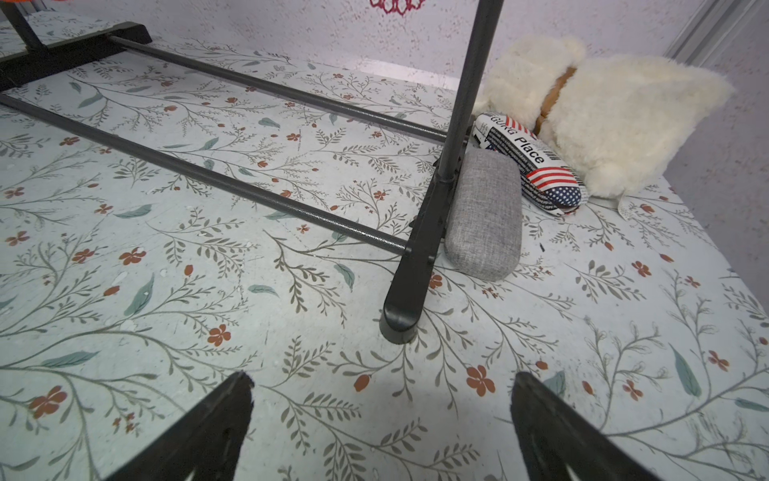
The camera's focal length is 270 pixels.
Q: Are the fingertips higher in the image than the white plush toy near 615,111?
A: no
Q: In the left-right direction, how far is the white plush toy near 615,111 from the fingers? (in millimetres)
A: 234mm right
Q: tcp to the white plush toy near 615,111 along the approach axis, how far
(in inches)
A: 9.2in
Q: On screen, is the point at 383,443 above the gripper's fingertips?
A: no
